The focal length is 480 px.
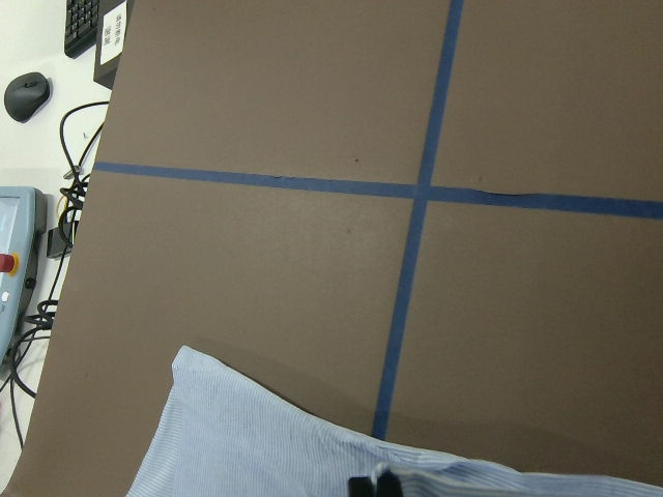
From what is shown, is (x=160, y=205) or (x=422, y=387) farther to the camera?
(x=160, y=205)

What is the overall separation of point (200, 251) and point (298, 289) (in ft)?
0.381

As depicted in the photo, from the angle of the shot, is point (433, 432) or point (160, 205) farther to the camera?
point (160, 205)

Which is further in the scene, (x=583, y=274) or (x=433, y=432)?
(x=433, y=432)

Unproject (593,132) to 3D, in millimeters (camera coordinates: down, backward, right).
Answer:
(-68, -282, 153)

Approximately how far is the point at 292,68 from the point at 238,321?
0.221m

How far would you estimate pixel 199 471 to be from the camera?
0.381 metres

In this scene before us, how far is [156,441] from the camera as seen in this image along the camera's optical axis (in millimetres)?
412

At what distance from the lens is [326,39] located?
40.2 centimetres

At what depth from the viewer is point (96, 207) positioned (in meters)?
0.526

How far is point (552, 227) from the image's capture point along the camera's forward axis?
0.284 m

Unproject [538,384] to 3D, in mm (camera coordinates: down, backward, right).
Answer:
(78, -272, 116)

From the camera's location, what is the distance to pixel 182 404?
0.401 metres

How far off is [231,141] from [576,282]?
30.7 centimetres

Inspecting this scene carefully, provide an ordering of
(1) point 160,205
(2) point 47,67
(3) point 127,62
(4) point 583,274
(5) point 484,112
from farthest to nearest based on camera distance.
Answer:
(2) point 47,67 > (3) point 127,62 > (1) point 160,205 > (5) point 484,112 > (4) point 583,274

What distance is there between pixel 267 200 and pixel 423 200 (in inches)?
5.41

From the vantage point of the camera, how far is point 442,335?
0.305m

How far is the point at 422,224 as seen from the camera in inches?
12.86

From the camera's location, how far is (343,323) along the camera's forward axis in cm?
34.3

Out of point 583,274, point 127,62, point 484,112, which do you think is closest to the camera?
point 583,274

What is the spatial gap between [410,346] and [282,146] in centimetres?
19.9

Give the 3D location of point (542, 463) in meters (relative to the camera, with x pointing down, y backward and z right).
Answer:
(0.119, -0.263, 0.115)

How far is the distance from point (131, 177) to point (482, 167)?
0.365 m
